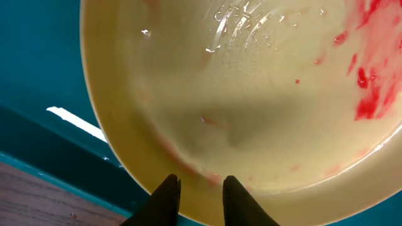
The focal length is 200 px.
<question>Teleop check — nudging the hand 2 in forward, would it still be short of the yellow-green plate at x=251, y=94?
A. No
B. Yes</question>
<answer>A. No</answer>
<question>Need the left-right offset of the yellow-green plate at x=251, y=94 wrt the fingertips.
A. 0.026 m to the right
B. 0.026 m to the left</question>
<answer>A. 0.026 m to the right</answer>
